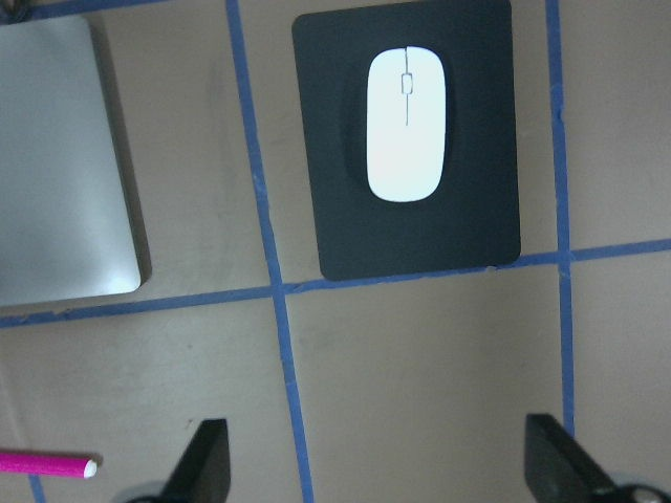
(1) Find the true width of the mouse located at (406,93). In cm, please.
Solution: That'd be about 5.8 centimeters.
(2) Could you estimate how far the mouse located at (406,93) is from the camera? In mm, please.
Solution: 355 millimeters from the camera.
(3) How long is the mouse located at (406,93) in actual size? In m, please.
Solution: I'd say 0.112 meters.
